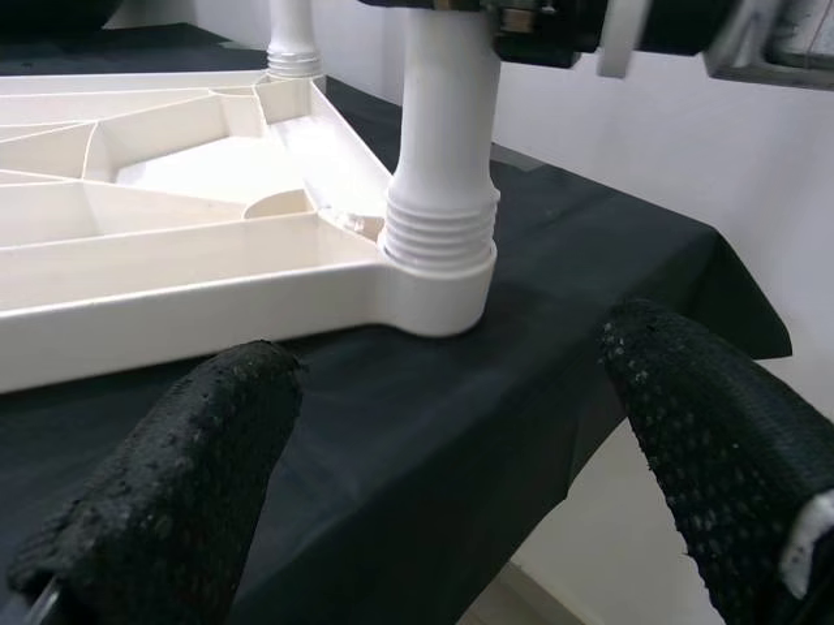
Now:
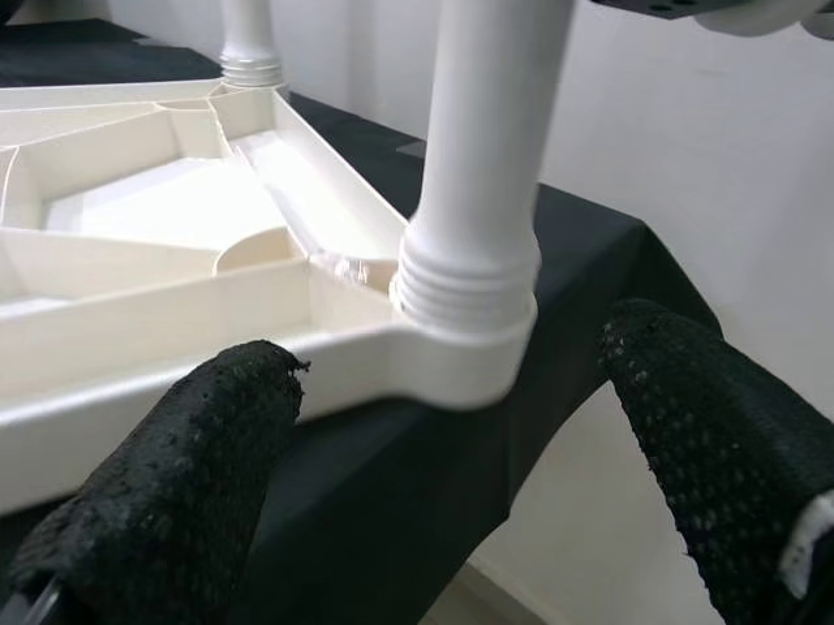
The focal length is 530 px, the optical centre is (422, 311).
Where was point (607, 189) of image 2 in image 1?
[632, 178]
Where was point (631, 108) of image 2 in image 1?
[656, 100]
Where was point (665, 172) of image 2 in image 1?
[688, 162]
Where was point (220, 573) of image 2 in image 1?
on the gripper
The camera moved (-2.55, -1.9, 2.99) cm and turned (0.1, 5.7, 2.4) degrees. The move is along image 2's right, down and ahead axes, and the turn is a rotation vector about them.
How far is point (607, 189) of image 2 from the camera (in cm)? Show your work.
Same point in image 1: (632, 178)
Lens distortion: small
Corrected for the turn = (632, 178) rotated by (-0.1, -5.7, -2.4) degrees = (568, 176)
Parallax in x = 568 - 607 = -39 px
Pixels from centre = 568 - 422 = 146 px
Depth = (focal length * move right - pixels from centre * move ahead) / parallax = (530 * (-2.55) - 146 * 2.99) / (-39) = (-1351.5 - 436.54) / (-39) = -1788.04 / (-39) = 45.8 cm
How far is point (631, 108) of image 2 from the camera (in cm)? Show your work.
Same point in image 1: (656, 100)
Lens distortion: small
Corrected for the turn = (656, 100) rotated by (-0.1, -5.7, -2.4) degrees = (587, 101)
Parallax in x = 587 - 631 = -44 px
Pixels from centre = 587 - 422 = 165 px
Depth = (focal length * move right - pixels from centre * move ahead) / parallax = (530 * (-2.55) - 165 * 2.99) / (-44) = (-1351.5 - 493.35) / (-44) = -1844.85 / (-44) = 41.9 cm
